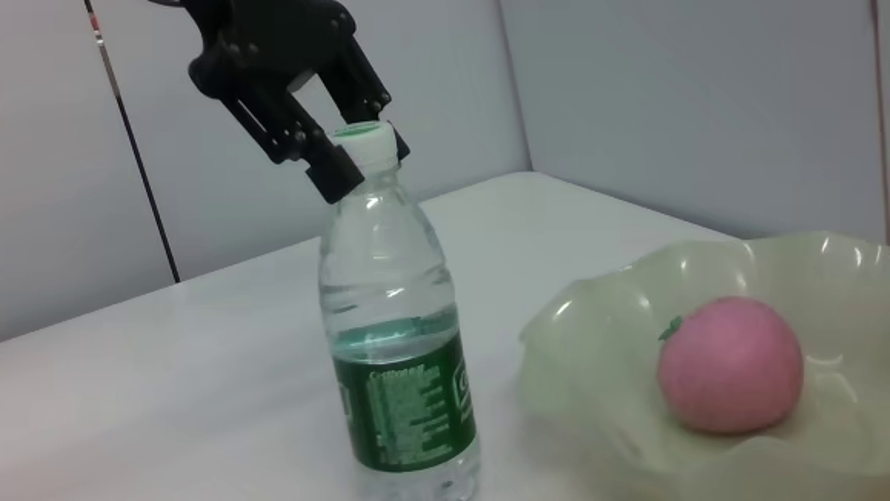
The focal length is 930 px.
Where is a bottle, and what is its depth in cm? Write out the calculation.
Location: (386, 283)
Edges: (327, 334), (456, 312)
Size in the image = sqrt((456 - 327)**2 + (334 - 312)**2) = 131 px
Physical size ~ 5.8 cm
Depth = focal length * physical size / size in the image = 930 * 5.8 / 131 = 41.2 cm
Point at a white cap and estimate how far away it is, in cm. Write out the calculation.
Location: (369, 143)
Edges: (348, 153), (396, 141)
Size in the image = sqrt((396 - 348)**2 + (153 - 141)**2) = 49 px
Physical size ~ 2.2 cm
Depth = focal length * physical size / size in the image = 930 * 2.2 / 49 = 41.8 cm
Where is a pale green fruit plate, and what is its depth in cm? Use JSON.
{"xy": [813, 467], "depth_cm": 33.0}
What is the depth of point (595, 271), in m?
0.657
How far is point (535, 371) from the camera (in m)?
0.437
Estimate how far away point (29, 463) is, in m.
0.563
